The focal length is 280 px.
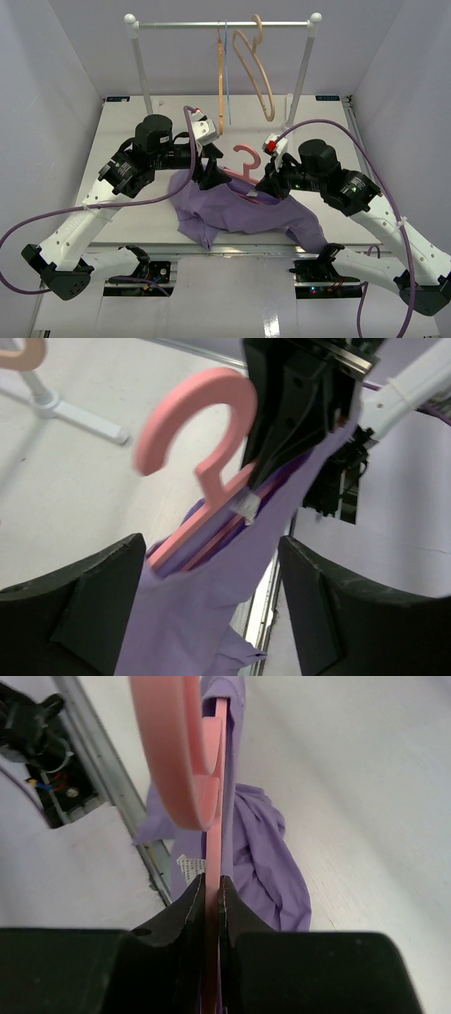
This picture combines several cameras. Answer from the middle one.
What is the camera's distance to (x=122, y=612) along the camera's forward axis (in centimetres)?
12.1

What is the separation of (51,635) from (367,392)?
80.0cm

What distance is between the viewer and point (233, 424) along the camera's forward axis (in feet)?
0.543

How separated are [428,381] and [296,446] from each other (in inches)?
11.41

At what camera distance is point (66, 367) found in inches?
23.97

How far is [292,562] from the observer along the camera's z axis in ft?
0.400

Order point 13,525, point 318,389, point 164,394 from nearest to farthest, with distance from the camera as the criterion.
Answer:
point 318,389 < point 13,525 < point 164,394

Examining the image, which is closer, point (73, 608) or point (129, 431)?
point (73, 608)

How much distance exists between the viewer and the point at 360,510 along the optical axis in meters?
0.564

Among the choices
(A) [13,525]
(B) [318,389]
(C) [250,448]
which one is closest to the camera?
(B) [318,389]

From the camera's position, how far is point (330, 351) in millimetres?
151

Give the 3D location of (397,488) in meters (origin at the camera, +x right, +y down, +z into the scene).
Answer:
(0.384, -0.045, 0.593)

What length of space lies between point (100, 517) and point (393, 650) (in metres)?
0.505

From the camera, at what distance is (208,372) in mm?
127

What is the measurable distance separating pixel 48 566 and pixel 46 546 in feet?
0.117

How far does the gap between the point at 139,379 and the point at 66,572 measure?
0.628 meters

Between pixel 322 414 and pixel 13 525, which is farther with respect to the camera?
pixel 13 525

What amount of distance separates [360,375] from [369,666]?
146 millimetres

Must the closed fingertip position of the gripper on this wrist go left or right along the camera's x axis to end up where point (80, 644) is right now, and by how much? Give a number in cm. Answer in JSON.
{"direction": "left", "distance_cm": 3.9}

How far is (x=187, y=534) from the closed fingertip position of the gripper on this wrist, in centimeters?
7.5

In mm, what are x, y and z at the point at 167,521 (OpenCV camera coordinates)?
(-96, 21, 506)

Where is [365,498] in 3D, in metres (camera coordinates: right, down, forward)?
(0.303, -0.024, 0.575)

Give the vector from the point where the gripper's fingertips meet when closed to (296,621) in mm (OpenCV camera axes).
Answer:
(38, 31, -32)

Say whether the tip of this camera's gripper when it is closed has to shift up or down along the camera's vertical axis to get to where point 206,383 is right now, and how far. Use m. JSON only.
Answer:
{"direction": "up", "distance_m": 0.075}

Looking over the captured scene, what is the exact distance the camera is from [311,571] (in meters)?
0.096

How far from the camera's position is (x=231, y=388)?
13.8cm

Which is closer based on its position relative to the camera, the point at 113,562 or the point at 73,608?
the point at 73,608
